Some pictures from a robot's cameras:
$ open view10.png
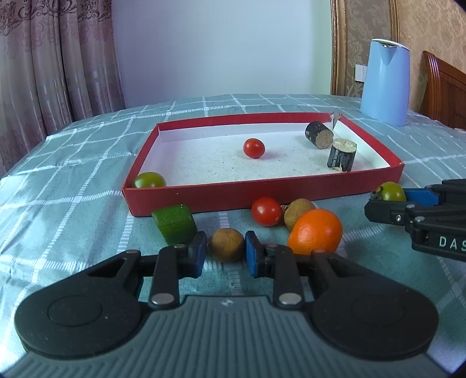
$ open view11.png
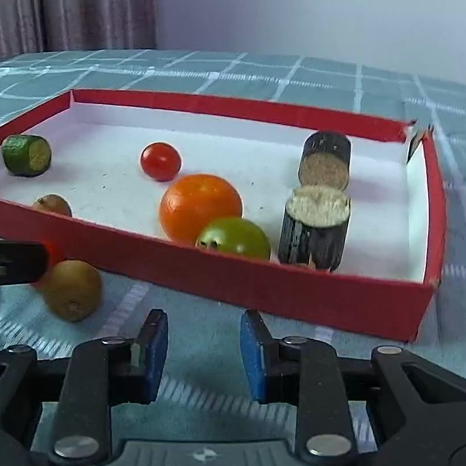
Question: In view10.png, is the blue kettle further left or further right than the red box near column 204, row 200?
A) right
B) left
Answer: A

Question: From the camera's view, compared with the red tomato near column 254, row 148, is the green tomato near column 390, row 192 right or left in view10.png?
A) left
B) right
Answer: B

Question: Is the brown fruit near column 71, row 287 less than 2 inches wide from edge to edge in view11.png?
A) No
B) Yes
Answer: B

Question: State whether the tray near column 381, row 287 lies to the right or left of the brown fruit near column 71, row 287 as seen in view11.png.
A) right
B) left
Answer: A

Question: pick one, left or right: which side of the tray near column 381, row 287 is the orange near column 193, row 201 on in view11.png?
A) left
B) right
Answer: A

